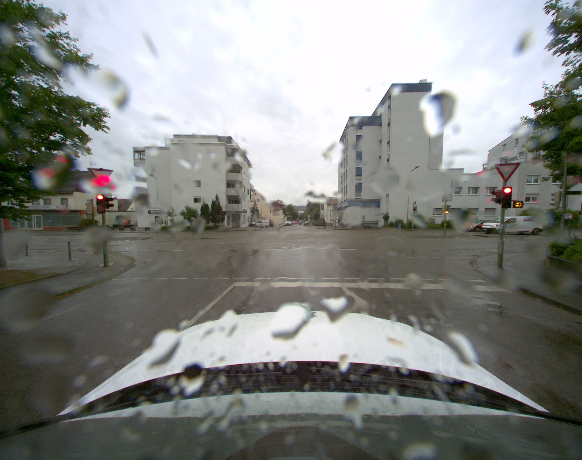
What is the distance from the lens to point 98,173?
919cm

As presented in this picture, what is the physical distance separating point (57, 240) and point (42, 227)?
20476mm

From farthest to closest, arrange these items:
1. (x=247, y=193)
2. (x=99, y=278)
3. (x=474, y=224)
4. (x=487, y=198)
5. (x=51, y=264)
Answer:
1. (x=247, y=193)
2. (x=487, y=198)
3. (x=474, y=224)
4. (x=51, y=264)
5. (x=99, y=278)

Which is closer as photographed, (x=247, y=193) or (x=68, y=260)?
(x=68, y=260)

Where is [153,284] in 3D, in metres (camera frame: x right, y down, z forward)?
(-4.21, 1.64, 6.48)

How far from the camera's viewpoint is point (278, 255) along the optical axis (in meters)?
12.5

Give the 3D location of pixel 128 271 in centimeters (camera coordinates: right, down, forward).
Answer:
(-682, 173, 889)

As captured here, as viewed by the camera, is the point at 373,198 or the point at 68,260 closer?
the point at 68,260

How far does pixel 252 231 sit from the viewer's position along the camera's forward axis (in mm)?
33123

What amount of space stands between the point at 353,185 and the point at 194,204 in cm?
2827

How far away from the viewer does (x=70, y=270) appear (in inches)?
342

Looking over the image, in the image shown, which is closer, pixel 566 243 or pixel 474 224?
pixel 566 243

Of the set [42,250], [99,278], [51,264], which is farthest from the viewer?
[42,250]

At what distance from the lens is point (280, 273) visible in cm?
773

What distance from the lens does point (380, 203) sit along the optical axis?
38.6m

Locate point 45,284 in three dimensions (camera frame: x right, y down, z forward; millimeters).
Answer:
(-7105, 1582, 6205)

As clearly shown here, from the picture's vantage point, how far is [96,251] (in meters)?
14.1

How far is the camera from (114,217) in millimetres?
42243

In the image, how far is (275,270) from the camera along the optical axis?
324 inches

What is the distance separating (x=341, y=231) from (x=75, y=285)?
2702cm

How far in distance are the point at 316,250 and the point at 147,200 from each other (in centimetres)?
3921

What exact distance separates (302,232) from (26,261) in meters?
22.7

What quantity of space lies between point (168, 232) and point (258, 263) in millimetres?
27183
